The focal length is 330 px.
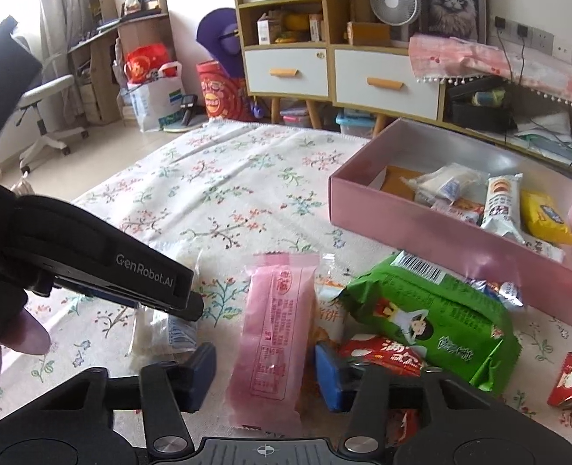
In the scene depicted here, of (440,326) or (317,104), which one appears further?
(317,104)

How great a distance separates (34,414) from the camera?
49mm

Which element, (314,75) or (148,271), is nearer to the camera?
(148,271)

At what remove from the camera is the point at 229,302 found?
219 mm

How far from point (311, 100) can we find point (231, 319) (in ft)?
3.737

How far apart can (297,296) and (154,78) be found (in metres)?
1.772

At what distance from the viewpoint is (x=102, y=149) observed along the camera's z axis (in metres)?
1.659

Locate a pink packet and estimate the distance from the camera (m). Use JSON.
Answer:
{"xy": [275, 331], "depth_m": 0.134}

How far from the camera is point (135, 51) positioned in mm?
1476

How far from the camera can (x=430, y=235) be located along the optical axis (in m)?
0.229

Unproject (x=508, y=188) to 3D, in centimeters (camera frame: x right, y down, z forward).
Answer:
(22.3, -5.1, 27.1)

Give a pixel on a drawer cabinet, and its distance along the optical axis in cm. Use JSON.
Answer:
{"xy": [376, 82], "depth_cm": 97.1}

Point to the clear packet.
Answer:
(162, 331)

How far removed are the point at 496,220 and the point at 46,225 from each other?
29.5 centimetres

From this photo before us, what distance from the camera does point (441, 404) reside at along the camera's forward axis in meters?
0.065

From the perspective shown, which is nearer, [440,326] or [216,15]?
[440,326]

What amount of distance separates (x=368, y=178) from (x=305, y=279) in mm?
204

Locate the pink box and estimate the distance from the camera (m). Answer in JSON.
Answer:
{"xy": [419, 235], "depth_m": 0.235}

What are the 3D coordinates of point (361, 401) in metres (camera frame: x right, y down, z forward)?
(0.019, 0.040, 0.070)

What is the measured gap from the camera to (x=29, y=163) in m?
1.674

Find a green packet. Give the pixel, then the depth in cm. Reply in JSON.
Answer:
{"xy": [433, 318], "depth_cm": 15.2}

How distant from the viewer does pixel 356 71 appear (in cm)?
99.6
